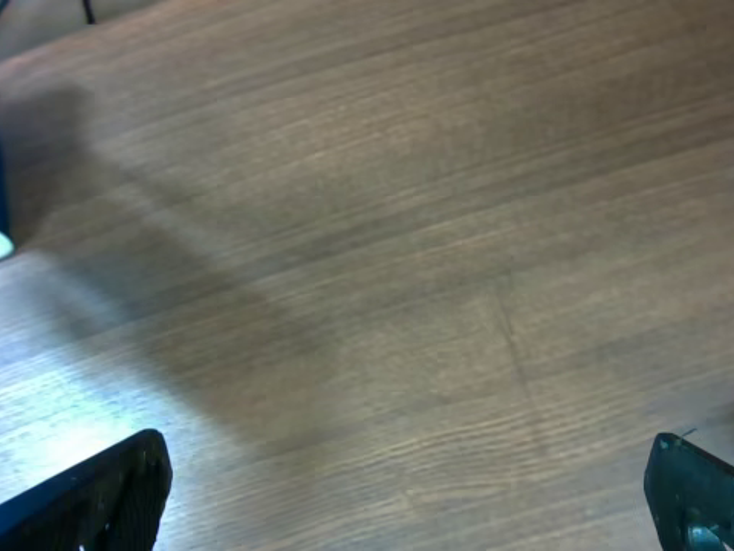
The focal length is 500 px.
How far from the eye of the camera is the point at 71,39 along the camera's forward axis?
0.383 metres

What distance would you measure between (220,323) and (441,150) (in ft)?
0.551

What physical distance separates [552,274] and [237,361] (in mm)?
186

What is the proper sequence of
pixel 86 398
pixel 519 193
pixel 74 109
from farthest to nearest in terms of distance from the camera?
pixel 74 109 → pixel 86 398 → pixel 519 193

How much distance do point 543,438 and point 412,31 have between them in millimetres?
266

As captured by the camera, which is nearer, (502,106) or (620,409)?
(620,409)

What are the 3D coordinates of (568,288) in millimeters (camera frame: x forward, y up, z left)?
(265, -7, -111)

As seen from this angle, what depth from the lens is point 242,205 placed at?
1.043ft

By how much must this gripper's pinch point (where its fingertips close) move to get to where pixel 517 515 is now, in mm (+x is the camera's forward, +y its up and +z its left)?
(147, -85, -68)

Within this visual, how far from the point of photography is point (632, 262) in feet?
0.856

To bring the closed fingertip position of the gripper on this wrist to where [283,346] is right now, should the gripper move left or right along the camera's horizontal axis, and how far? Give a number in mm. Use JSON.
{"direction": "left", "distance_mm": 55}

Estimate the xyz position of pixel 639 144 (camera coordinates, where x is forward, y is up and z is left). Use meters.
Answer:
(0.277, 0.077, -0.160)

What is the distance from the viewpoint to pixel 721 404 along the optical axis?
23.5 cm

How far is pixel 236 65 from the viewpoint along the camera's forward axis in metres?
0.347

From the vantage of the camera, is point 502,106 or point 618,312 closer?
point 618,312

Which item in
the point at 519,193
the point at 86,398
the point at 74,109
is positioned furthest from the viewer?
the point at 74,109

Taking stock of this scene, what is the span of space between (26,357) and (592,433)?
33.3 centimetres

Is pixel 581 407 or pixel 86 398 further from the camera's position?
pixel 86 398

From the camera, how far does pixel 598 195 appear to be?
0.274 metres

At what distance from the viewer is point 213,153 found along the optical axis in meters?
0.332

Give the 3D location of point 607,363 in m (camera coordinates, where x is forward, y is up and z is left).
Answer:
(0.251, -0.046, -0.127)

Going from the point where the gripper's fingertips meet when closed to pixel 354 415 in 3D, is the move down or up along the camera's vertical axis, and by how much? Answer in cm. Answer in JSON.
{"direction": "down", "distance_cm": 4.1}

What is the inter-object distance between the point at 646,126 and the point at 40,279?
0.388 m

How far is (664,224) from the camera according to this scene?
0.263m

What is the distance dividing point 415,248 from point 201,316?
0.134 m

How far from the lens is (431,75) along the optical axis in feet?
1.036

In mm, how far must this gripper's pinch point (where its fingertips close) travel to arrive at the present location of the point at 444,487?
177
